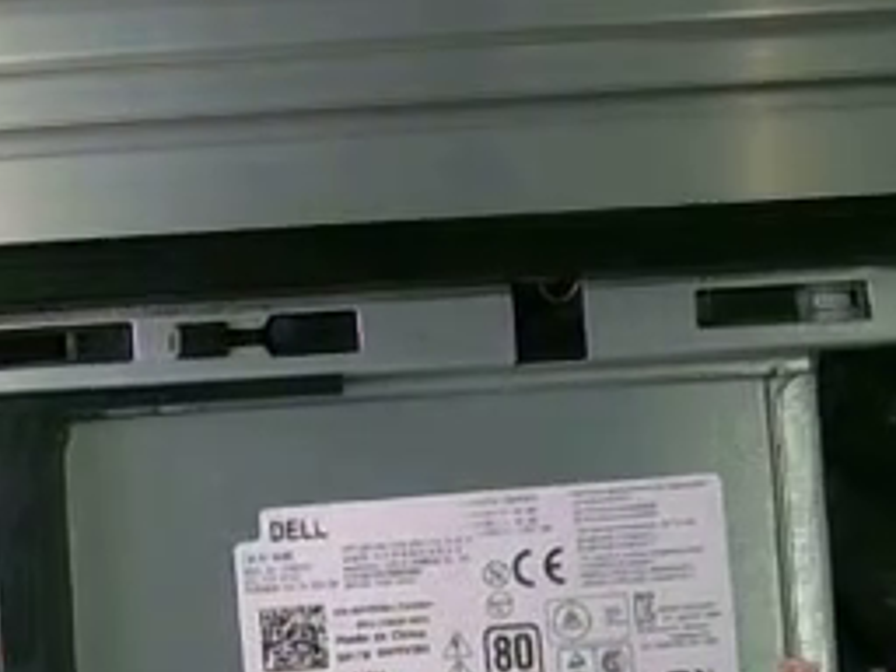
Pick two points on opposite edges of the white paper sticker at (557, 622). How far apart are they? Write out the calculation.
True span ≈ 7.8 cm
Edge pixels: (242, 649), (734, 608)
Span in pixels = √((734 - 242)² + (649 - 608)²) = 494 px
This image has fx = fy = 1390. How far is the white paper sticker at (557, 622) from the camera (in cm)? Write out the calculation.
Distance = focal length × true span / span in pixels = 1390 × 7.8 / 494 = 21.9 cm
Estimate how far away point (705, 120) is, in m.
0.383
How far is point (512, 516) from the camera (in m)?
0.217
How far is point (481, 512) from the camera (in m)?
0.217
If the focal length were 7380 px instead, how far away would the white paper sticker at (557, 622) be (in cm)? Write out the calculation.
Distance = focal length × true span / span in pixels = 7380 × 7.8 / 494 = 116.5 cm
